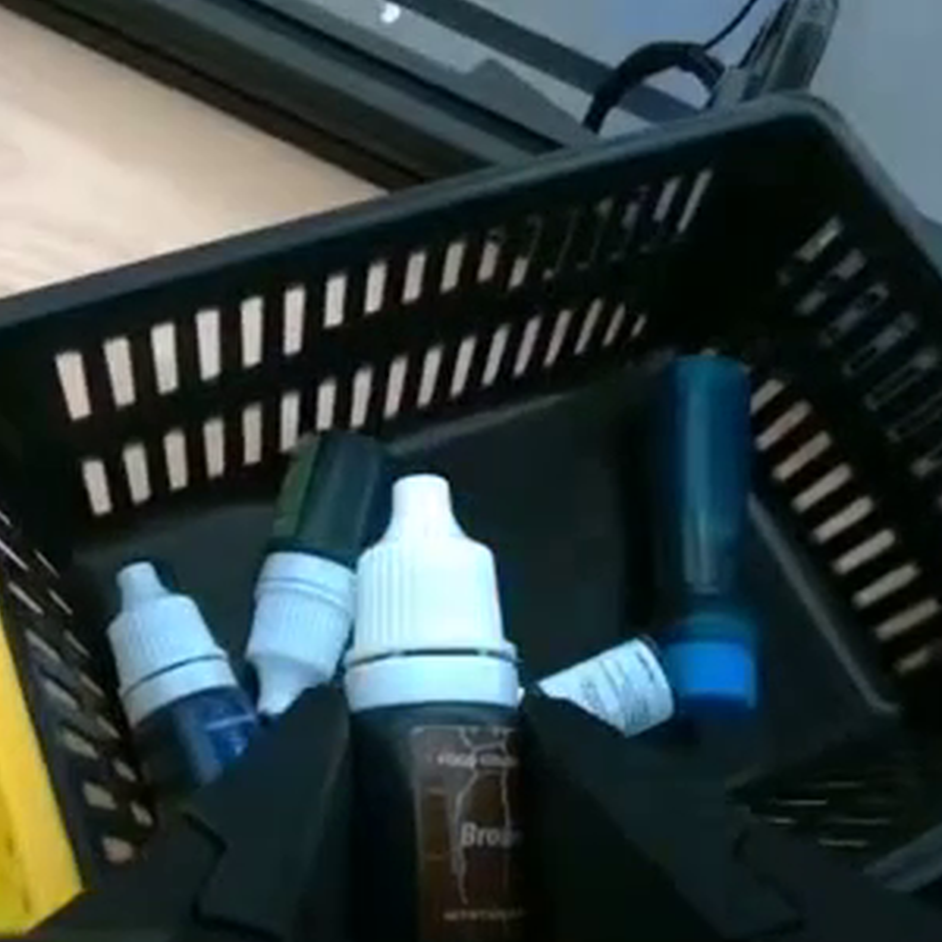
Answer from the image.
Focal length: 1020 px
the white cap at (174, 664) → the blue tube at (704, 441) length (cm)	10
